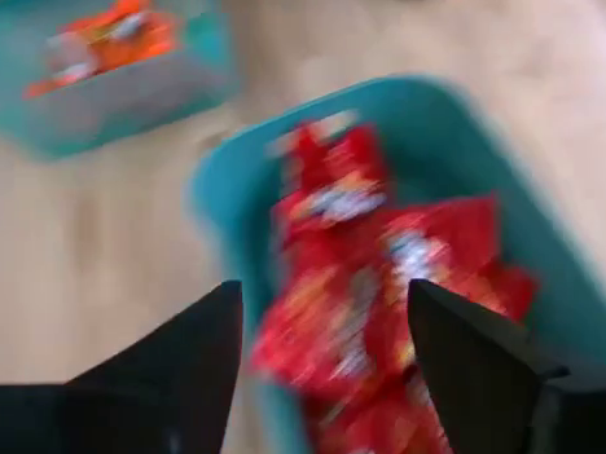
1. Find the depth of the surface at [425, 74]. Use cm. Format: JSON
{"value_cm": 30.8}
2. Measure the surface at [425, 74] to the surface at [110, 329], straight line. Use cm. Format: JSON
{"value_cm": 27.8}
3. Checking: how far is the surface at [119, 97] from my camera right now? Use cm. Format: JSON
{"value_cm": 31.2}
4. What's nearer the camera in this picture, the surface at [508, 304] or the surface at [430, 317]? Format: JSON
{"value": "surface at [430, 317]"}
5. How much distance separates the camera from the surface at [333, 405]? Use cm. Format: JSON
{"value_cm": 19.5}
6. depth from camera for the surface at [69, 97]
Use cm. Format: JSON
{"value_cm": 29.3}
7. Using depth, how far is the surface at [333, 405] from the surface at [119, 97]? Use cm. Format: JSON
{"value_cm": 26.4}
8. So how far away from us is the surface at [110, 329] in this picture? Use cm. Format: JSON
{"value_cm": 26.1}
